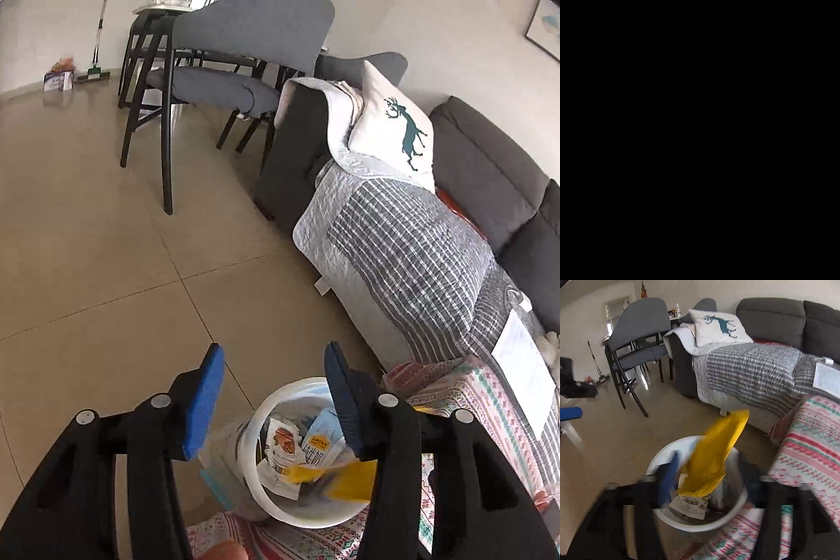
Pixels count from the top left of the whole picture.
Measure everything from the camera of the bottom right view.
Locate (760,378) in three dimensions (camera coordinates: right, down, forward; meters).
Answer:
(0.228, -0.158, 0.457)

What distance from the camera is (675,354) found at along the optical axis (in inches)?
31.94

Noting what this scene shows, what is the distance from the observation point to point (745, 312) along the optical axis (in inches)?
29.91

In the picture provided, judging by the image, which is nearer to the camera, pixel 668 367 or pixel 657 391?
pixel 657 391

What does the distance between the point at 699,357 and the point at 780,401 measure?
0.454 metres

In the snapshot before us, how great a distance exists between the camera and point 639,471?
1.926 feet

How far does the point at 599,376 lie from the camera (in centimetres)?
234.1

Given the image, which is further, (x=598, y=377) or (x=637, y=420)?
(x=598, y=377)

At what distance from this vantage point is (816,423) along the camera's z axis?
0.224m

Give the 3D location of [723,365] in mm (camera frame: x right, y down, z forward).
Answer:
(104, -249, 561)

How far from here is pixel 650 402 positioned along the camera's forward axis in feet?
3.586

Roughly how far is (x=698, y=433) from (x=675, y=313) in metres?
1.794

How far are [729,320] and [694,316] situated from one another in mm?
231

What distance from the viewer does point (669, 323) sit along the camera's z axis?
0.746 metres

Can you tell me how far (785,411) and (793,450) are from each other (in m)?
0.275

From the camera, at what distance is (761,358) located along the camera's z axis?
44.8 centimetres

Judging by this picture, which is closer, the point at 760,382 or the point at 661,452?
the point at 661,452
